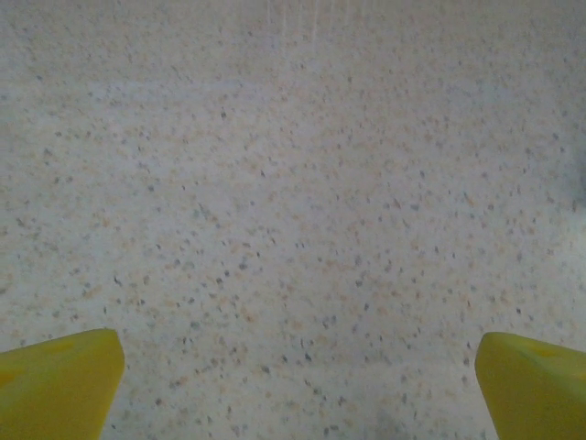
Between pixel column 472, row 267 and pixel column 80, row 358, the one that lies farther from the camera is pixel column 472, row 267.
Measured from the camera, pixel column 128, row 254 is 6.5in away.
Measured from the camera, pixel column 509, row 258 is 6.7in away.
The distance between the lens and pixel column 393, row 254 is 6.7in.
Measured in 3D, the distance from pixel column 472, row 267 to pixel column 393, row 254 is 1.5in.
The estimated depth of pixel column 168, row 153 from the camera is 8.1in.
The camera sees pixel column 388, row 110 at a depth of 9.3in.
